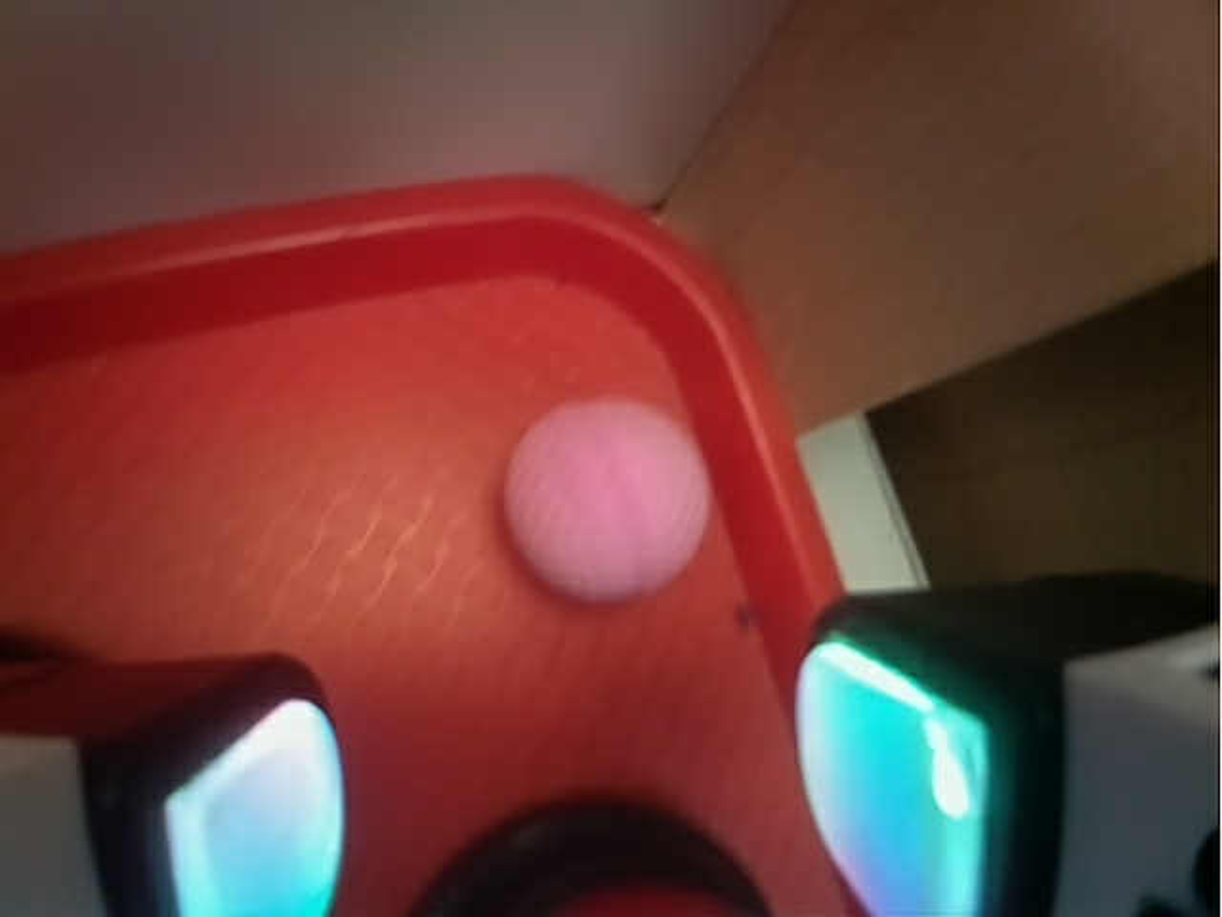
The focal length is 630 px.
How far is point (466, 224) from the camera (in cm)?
14.4
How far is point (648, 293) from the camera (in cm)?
16.0
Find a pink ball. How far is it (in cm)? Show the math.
Pixel: (606, 499)
Opposite edges: (503, 509), (710, 493)
Size in the image = sqrt((710 - 503)**2 + (509 - 493)**2) = 208 px
Actual size ~ 4.2 cm
Depth = focal length * actual size / size in the image = 630 * 4.2 / 208 = 12.7 cm
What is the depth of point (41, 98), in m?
0.090
